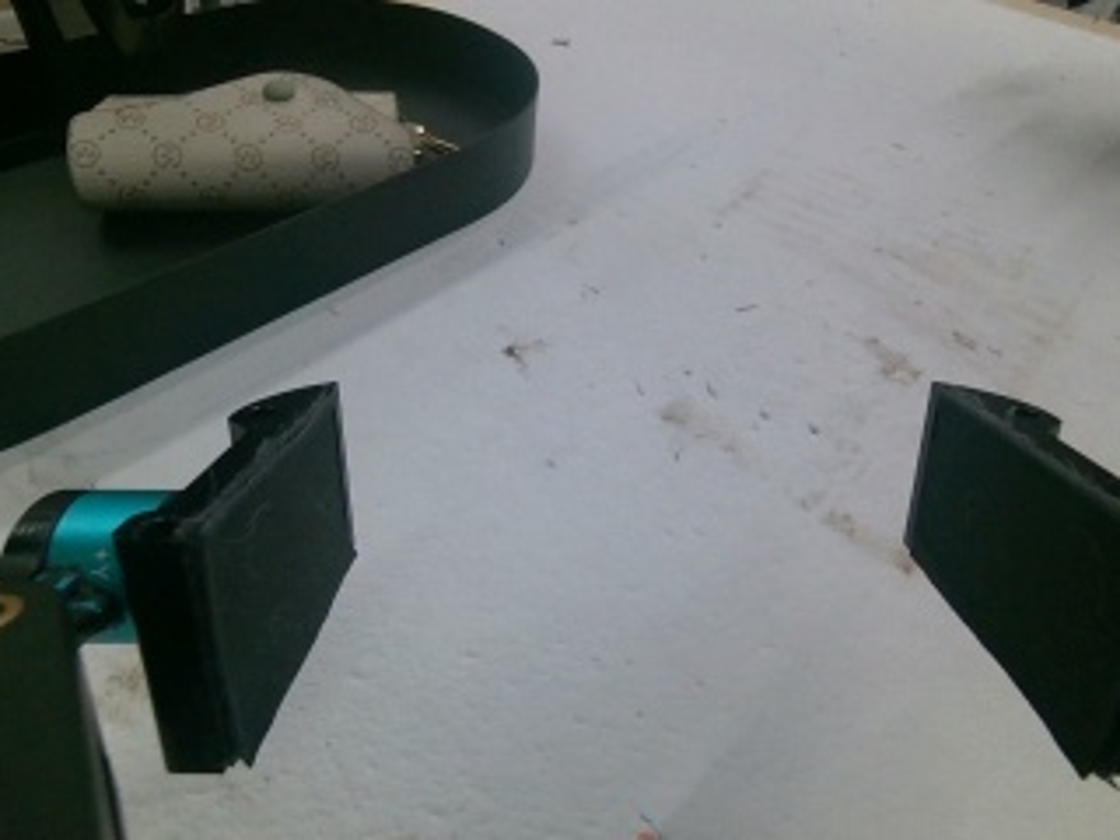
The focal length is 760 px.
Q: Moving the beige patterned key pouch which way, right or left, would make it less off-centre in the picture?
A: Right
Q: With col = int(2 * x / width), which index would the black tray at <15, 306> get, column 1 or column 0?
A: Column 0
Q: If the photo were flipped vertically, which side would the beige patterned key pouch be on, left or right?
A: Left
